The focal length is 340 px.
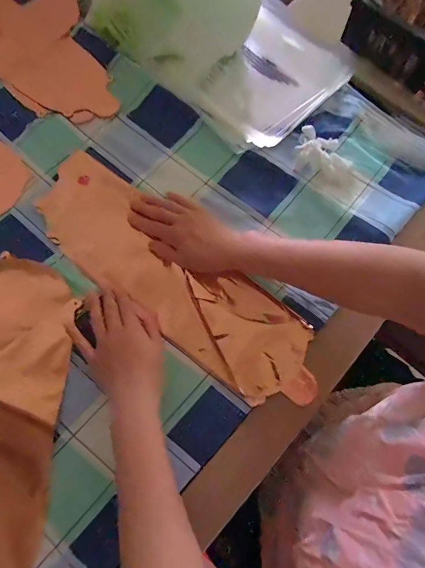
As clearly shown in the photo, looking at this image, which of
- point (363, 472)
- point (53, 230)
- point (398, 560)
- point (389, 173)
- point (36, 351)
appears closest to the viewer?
point (398, 560)

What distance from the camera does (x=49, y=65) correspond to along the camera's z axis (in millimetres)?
543

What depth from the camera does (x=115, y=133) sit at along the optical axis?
19.80 inches

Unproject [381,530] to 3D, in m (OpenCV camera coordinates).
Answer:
(0.133, 0.194, 0.269)

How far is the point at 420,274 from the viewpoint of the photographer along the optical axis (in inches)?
14.03

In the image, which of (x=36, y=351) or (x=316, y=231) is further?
(x=316, y=231)

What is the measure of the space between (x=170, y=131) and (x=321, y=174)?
0.230 m

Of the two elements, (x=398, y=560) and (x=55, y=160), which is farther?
(x=55, y=160)

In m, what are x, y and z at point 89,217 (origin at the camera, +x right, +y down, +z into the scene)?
(-0.166, -0.090, 0.460)

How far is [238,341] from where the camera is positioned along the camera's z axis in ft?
1.389

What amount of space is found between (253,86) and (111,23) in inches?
8.97

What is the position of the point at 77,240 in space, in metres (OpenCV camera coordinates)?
(-0.179, -0.057, 0.450)

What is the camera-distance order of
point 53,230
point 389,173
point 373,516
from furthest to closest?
point 389,173
point 53,230
point 373,516

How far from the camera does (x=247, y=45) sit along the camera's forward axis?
53.6 cm

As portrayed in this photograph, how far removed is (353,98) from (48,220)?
49.9 cm

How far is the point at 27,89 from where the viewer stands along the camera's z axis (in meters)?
0.528

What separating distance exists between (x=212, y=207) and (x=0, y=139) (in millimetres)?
325

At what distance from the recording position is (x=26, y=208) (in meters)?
0.458

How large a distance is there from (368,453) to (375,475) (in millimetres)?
32

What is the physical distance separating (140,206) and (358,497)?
0.417m

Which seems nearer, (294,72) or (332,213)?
(332,213)

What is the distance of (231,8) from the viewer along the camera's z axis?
1.876 ft

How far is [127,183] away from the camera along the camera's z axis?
47.8cm
